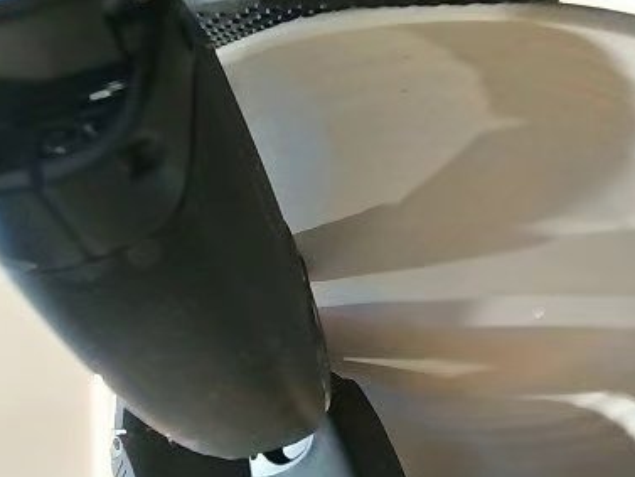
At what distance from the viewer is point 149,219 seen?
54mm

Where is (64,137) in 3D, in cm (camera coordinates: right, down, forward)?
(-2.4, -1.0, 4.9)

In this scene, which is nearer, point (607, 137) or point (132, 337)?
point (132, 337)

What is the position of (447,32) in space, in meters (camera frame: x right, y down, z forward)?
(0.020, -0.032, 0.080)

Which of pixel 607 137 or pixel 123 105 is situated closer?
pixel 123 105

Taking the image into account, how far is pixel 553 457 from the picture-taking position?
0.489ft

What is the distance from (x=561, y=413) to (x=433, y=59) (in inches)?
4.23

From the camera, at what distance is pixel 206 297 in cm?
6.1

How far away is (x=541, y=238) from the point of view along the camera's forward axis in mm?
113

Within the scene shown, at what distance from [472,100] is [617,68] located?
0.87 inches

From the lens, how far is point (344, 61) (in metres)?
0.088

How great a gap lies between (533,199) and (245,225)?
0.071m

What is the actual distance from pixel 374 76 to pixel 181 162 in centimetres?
4.9

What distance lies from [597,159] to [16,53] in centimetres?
9.7

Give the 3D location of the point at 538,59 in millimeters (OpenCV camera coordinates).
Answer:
(35, -28, 82)

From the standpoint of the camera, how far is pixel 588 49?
0.079 metres

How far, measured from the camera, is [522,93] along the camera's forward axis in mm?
89

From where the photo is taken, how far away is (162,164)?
0.171 feet

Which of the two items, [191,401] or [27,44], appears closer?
[27,44]

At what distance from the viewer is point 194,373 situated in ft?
0.223

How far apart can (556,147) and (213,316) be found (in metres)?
0.074
